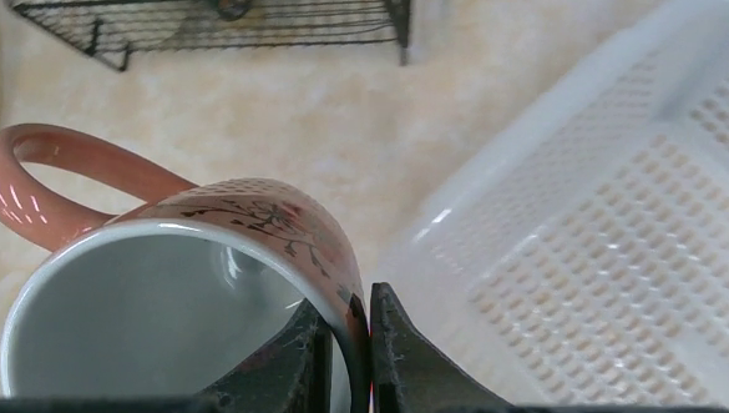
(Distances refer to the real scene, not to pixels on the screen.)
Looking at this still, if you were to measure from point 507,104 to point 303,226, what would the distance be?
295mm

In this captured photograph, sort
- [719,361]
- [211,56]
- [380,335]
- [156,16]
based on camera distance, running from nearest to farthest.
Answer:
[380,335], [719,361], [156,16], [211,56]

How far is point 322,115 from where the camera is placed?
421 mm

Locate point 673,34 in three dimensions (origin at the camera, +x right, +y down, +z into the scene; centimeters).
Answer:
(15.8, -8.8, 27.4)

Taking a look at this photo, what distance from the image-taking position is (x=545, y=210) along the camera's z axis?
0.362m

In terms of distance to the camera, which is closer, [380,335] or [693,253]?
[380,335]

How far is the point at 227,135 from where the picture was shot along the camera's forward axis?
0.437m

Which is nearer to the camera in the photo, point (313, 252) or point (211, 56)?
point (313, 252)

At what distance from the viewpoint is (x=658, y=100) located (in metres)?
0.332

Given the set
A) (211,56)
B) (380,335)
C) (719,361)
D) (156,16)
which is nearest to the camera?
(380,335)

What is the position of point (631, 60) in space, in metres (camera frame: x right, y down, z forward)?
(0.137, -0.075, 0.276)

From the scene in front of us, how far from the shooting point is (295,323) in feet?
0.355

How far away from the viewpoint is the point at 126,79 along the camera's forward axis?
46.7 centimetres

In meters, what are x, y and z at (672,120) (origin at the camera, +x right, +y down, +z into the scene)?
(0.204, -0.057, 0.354)

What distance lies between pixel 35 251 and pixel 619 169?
0.470 metres

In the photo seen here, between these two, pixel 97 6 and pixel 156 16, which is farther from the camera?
pixel 156 16

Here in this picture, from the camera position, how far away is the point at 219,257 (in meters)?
0.176

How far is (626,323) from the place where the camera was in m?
0.347

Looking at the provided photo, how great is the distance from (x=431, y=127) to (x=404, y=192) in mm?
52

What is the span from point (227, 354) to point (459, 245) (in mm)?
182

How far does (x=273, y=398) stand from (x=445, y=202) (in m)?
0.222

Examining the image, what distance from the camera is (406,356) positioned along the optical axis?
0.091 meters

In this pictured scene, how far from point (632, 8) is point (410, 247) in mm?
252
